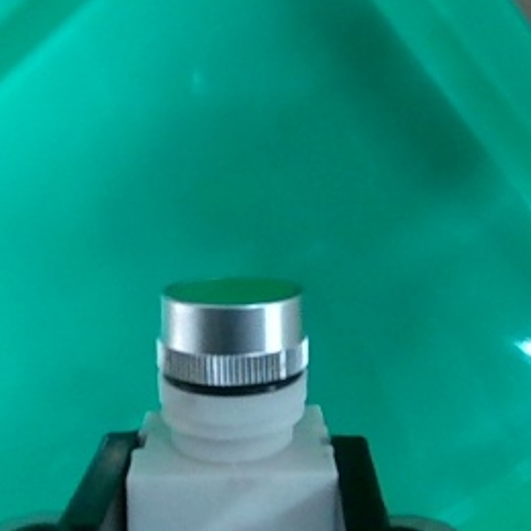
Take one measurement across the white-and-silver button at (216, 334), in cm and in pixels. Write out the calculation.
Real size ~ 2.7 cm
Endpoints: (159, 337), (302, 332)
Apparent size = sqrt((302 - 159)**2 + (337 - 332)**2) = 143 px
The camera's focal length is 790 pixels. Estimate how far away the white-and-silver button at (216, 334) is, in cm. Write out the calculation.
Depth = focal length * real size / apparent size = 790 * 2.7 / 143 = 14.9 cm
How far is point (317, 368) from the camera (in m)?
0.258
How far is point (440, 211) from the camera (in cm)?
23.9
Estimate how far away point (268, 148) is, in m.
0.227
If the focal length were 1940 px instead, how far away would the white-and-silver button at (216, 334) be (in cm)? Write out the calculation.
Depth = focal length * real size / apparent size = 1940 * 2.7 / 143 = 36.6 cm
